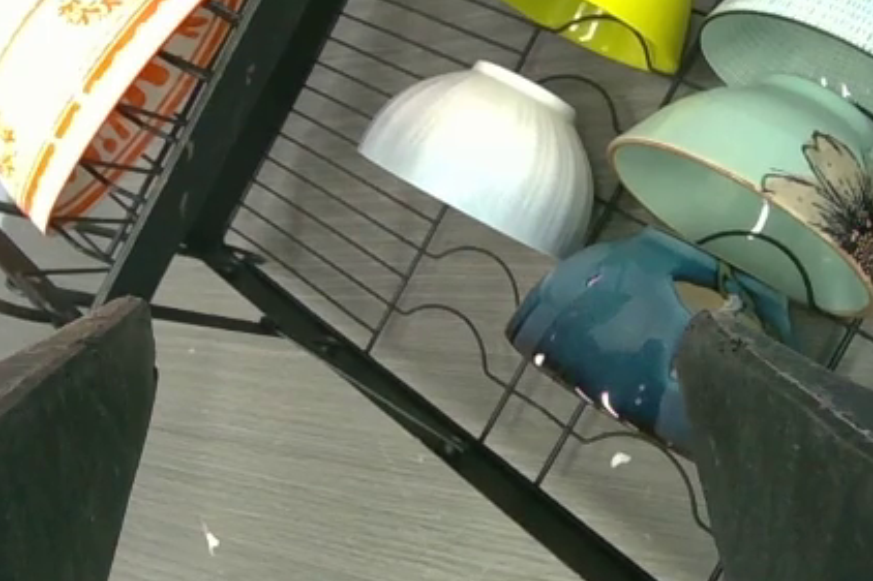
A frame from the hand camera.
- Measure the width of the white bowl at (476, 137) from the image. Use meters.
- Around 0.099 meters
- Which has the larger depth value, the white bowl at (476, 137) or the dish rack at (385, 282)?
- The dish rack
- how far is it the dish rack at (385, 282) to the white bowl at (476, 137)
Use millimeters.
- Around 174 millimeters
